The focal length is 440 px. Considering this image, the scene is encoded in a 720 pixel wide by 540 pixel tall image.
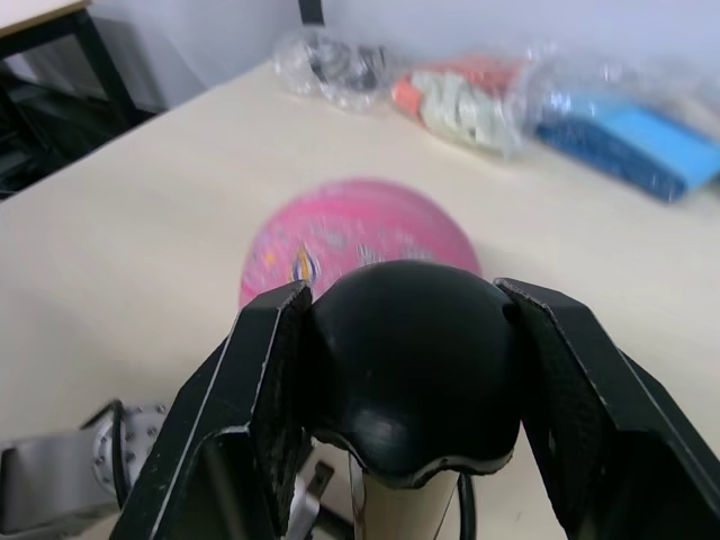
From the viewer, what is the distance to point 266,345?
69mm

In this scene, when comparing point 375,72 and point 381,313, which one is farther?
point 375,72

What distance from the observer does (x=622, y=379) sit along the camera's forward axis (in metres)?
0.062

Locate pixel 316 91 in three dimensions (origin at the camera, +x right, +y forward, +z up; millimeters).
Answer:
(-74, 742, 296)

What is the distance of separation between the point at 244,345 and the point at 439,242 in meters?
0.226

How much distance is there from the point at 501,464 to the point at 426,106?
0.595 m

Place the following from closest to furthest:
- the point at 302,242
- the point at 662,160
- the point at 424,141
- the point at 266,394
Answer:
1. the point at 266,394
2. the point at 302,242
3. the point at 662,160
4. the point at 424,141

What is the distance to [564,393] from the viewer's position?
0.068m

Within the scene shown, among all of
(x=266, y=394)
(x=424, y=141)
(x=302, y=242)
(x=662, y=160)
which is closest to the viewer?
(x=266, y=394)

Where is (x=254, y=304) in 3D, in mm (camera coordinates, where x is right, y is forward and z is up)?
(-20, 82, -7)

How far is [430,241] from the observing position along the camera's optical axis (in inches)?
11.00

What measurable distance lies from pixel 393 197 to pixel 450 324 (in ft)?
0.725

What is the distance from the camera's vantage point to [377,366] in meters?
0.073

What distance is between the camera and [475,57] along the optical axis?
2.191 feet

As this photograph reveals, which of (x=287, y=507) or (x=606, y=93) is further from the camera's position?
(x=606, y=93)

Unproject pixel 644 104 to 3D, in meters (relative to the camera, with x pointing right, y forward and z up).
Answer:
(0.352, 0.539, 0.202)

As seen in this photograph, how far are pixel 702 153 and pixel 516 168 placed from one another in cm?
19.5

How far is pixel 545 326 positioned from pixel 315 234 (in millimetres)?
217

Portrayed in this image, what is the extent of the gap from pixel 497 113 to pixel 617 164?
152 millimetres

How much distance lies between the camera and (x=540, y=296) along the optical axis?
8.3cm

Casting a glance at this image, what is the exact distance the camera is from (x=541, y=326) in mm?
77

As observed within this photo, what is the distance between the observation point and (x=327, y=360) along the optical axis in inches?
3.04

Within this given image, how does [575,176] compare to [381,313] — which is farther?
[575,176]
